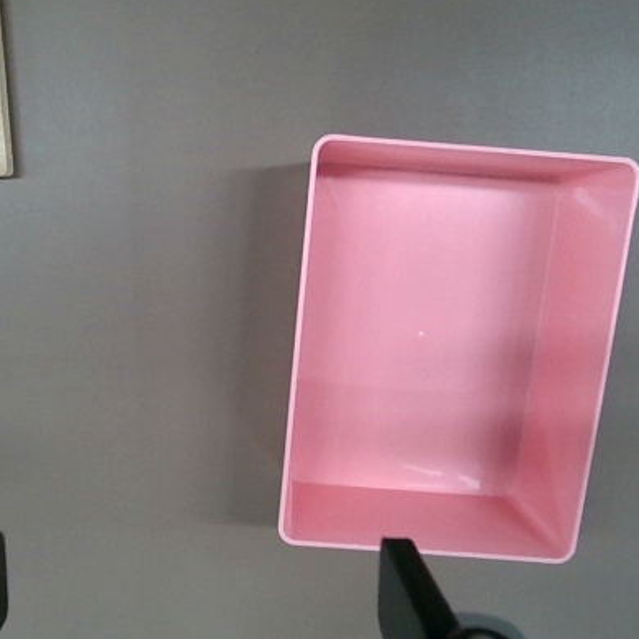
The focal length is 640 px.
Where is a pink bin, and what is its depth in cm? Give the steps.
Position in the image: (462, 267)
Opposite edges: (297, 336), (607, 364)
Size in the image = √((607 - 297)² + (364 - 336)²) = 311 px
Real size ≈ 25.2 cm
Depth = focal length · real size / size in the image = 640 · 25.2 / 311 = 51.9 cm
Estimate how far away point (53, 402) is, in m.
0.600
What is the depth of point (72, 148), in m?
0.562
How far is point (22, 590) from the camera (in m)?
0.632
